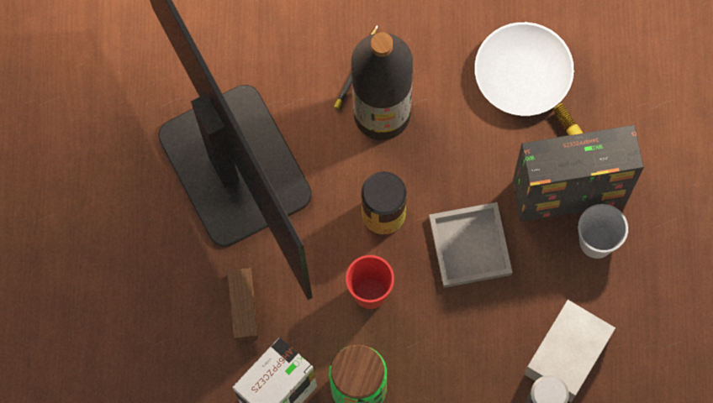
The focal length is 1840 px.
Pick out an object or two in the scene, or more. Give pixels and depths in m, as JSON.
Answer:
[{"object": "bowl", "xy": [524, 69], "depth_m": 2.832}, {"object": "jar", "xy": [358, 375], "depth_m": 2.567}]

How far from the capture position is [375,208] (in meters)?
2.654

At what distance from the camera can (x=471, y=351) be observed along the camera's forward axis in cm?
272.0

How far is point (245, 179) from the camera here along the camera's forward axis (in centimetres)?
267.3

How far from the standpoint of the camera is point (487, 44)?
2.815 meters

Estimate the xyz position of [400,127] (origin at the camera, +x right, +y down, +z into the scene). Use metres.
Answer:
(0.067, -0.113, 2.779)

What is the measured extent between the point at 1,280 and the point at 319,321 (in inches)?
19.05

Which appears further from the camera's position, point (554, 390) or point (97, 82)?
point (97, 82)

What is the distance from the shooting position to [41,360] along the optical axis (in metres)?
2.726

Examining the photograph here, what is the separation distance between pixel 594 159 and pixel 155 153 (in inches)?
26.79

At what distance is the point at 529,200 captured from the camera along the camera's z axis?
2655mm

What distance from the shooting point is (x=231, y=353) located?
2.724m

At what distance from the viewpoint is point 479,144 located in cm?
280.5

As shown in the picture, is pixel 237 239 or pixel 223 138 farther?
pixel 237 239

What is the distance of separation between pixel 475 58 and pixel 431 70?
7.0cm

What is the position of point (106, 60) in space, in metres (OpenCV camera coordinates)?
(-0.388, -0.219, 2.849)

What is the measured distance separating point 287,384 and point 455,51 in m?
0.625
